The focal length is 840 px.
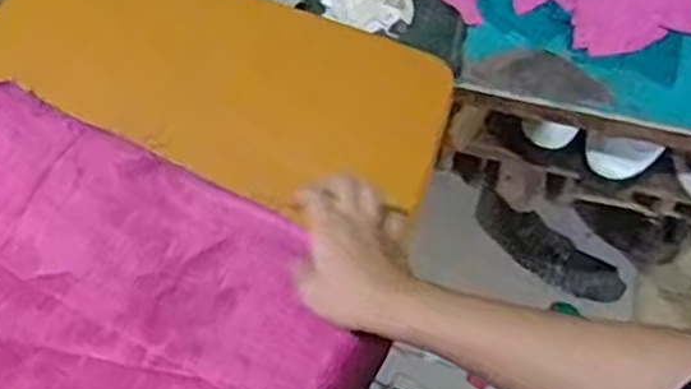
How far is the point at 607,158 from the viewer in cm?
107.9

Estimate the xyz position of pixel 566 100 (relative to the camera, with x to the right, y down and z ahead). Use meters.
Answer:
(0.232, -0.104, 0.922)

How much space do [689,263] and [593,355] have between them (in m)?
1.088

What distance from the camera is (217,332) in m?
0.629

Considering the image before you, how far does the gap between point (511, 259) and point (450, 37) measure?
0.597 metres

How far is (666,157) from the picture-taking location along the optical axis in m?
1.061

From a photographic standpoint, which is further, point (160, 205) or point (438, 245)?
point (438, 245)

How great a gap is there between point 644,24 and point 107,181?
61.2 centimetres

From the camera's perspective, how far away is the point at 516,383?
1.662 ft

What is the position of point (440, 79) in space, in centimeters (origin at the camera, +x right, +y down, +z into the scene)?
(9.2, -11.7, 84.8)

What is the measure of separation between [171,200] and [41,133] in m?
0.134

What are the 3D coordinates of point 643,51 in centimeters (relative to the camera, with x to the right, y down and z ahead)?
(32.0, -15.9, 94.4)

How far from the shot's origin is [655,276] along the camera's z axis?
4.915 ft

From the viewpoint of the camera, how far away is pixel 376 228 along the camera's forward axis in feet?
2.037

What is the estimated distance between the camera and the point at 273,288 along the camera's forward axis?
25.19 inches

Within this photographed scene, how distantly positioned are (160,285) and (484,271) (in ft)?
2.896

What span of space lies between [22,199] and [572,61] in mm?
600

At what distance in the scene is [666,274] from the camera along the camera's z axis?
149.5 cm

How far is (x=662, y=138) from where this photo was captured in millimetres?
933
